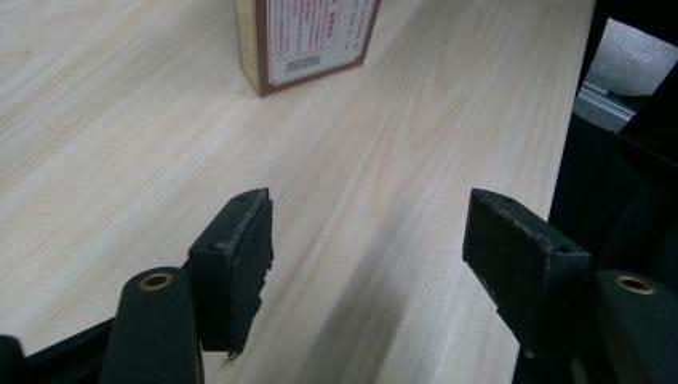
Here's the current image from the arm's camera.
Of the two, the spot at (602, 160) and the box, which one is farther back? -> the spot at (602, 160)
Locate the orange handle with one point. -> not in this picture
